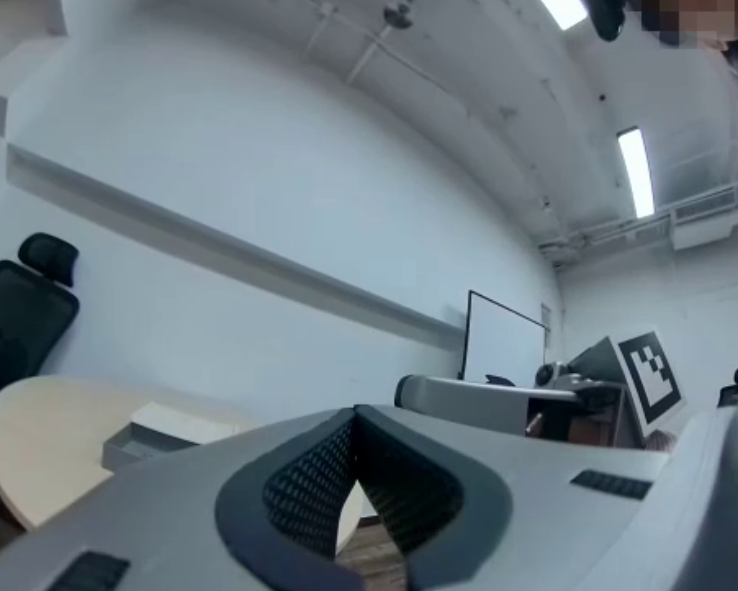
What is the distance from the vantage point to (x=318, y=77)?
54.00 inches

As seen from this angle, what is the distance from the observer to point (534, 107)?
163.3 cm

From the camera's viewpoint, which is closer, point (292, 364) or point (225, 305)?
point (225, 305)

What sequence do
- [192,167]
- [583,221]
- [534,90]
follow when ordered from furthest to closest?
[583,221]
[534,90]
[192,167]

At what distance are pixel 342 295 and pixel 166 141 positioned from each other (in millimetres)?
1190

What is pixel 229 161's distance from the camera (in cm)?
97.9

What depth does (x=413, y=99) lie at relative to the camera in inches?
65.28

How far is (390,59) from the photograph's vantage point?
4.514ft

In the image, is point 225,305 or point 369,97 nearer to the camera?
point 225,305

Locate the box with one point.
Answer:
(148, 439)

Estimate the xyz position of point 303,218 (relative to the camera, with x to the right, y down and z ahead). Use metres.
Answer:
(-0.323, -0.381, 1.160)

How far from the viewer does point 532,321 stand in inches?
76.55

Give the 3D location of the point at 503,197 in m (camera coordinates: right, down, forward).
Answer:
(1.515, -1.092, 2.470)

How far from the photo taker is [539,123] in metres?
1.758

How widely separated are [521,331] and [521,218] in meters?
1.657

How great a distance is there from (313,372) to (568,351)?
12.186 feet

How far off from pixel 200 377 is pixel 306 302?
0.618 m

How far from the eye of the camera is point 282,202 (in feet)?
3.632
